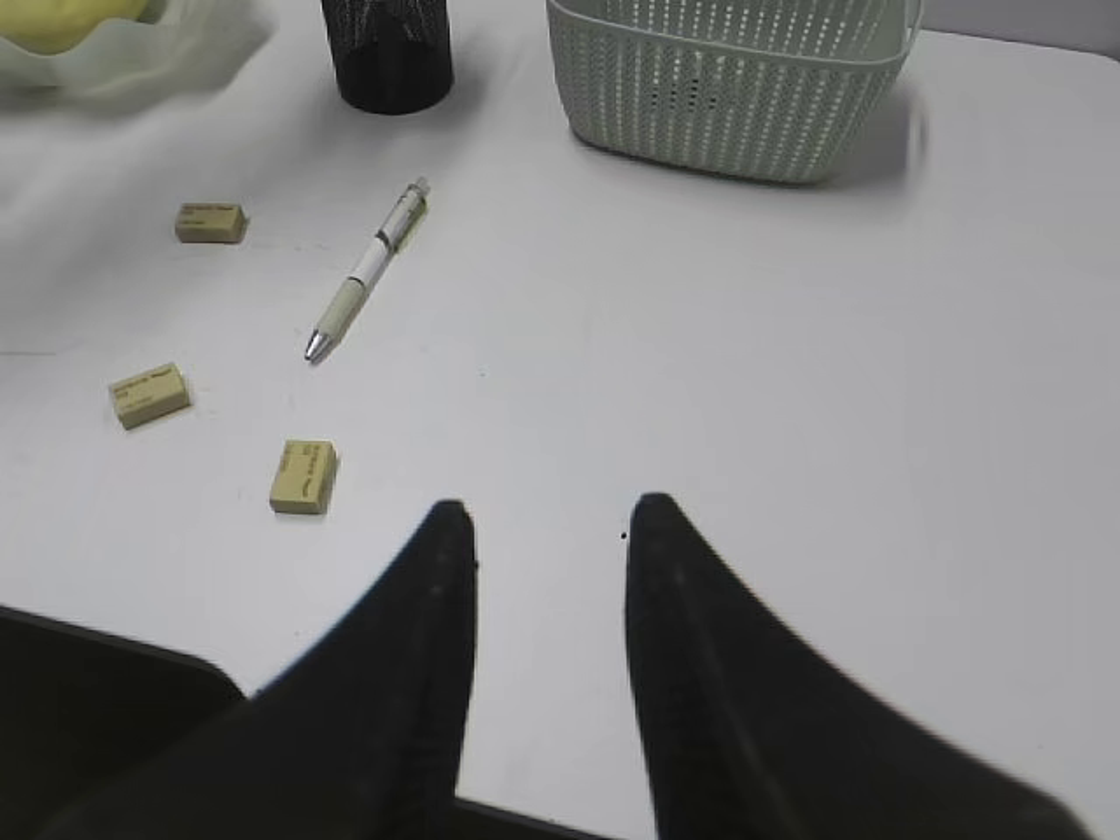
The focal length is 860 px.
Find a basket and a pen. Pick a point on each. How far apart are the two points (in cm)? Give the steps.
Basket: at (735, 79), depth: about 44.8 cm
Pen: at (366, 268), depth: about 44.8 cm
Offset in the image plane: about 21.5 cm
Depth offset = 44.8 - 44.8 = 0.0 cm
Distance = sqrt(offset in the image plane^2 + depth offset^2) = sqrt(21.5^2 + 0.0^2) = 21.5 cm
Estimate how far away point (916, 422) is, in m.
0.399
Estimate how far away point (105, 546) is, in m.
0.355
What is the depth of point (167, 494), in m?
0.370
